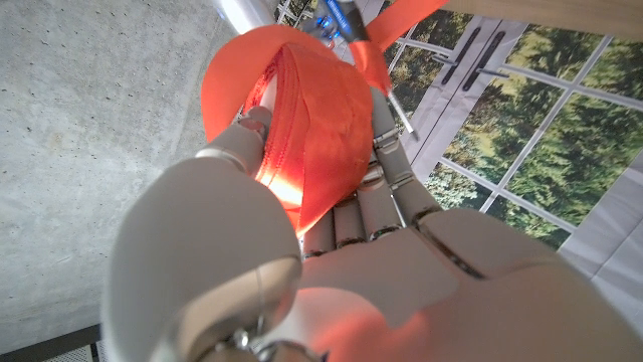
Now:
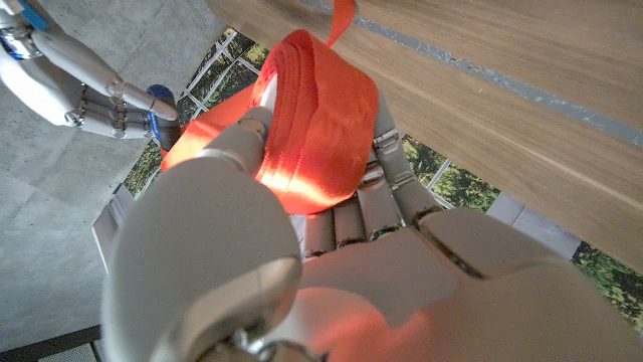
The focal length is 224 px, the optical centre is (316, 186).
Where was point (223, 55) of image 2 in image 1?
[287, 16]
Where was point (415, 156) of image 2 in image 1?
[548, 47]
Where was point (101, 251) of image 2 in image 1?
hidden
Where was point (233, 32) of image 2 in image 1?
out of view
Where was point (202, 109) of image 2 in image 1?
hidden
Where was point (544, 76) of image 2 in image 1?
out of view
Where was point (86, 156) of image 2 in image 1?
[194, 142]
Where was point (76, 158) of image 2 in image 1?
[188, 145]
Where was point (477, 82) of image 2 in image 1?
out of view
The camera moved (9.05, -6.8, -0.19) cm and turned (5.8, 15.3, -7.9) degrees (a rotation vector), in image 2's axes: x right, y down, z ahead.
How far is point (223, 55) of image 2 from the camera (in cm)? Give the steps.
In image 1: (287, 16)
Lens distortion: small, but non-square pixels can throw off triangulation
Depth ≈ 82.9 cm
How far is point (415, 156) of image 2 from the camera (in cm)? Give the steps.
In image 1: (548, 47)
Lens distortion: small, but non-square pixels can throw off triangulation
Depth ≈ 53.8 cm
